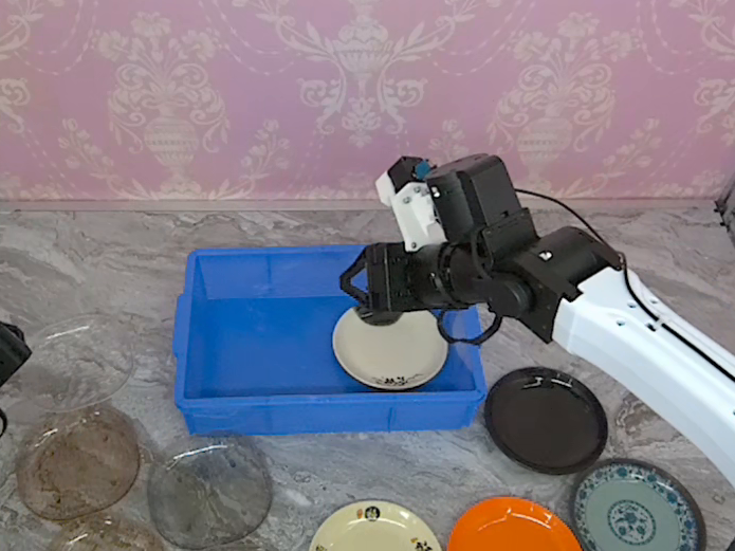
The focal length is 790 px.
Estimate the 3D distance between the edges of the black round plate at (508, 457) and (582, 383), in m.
0.138
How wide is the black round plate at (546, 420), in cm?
14.7
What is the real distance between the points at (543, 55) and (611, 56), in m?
0.093
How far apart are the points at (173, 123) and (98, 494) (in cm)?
53.3
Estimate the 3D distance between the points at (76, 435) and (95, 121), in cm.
46.2
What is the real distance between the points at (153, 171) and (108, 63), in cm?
19.7
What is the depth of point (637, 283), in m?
0.572
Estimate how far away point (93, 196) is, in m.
1.267
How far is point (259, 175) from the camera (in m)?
1.227
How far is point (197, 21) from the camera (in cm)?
102.3
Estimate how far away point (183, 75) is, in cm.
109.1
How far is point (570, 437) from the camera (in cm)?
96.8
